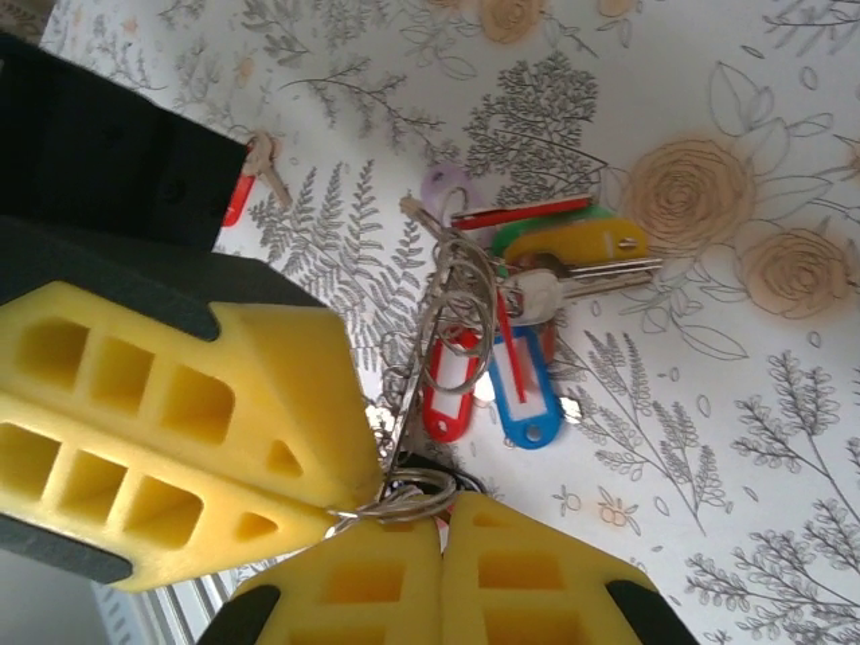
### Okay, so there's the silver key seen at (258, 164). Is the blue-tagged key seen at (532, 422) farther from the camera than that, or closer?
closer

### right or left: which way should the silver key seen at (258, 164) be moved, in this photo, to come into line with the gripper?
right

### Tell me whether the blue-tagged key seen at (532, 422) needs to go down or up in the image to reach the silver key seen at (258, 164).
up

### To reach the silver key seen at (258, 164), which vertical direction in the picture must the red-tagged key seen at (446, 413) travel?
up

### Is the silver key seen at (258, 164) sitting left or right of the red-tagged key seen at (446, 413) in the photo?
left

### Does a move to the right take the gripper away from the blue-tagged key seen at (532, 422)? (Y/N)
N

